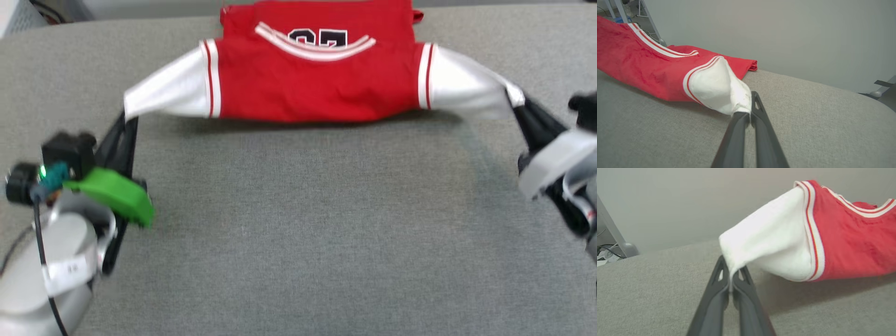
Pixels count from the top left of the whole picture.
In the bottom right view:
Estimate the distance from the camera to the plain pale wall seen at (710,172). (in centimeters) Answer: 45.7
Guess how far the spot at (887,188) is from the lens. (in centimeters) Answer: 68.0
What's the range from the camera to the spot at (615,320)? (in centimeters) Answer: 20.1
The spot at (603,267) and the spot at (734,190): which of them is farther from the lens? Answer: spot at (734,190)
Quick one: depth of the spot at (841,264)? (in centimeters) Answer: 17.4
